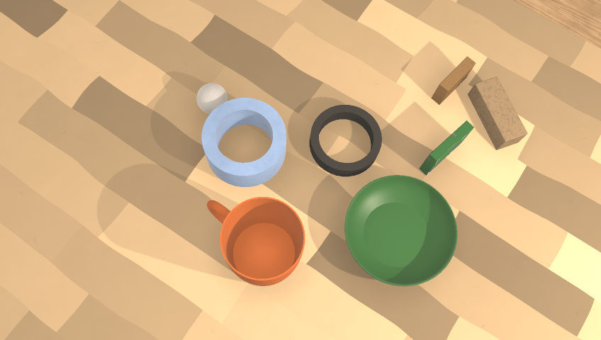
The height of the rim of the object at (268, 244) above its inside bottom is 0.09 m.
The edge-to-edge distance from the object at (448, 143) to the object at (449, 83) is 0.05 m.
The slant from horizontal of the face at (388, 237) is 0°.
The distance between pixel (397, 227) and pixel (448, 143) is 0.13 m.
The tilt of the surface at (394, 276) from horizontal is 34°.
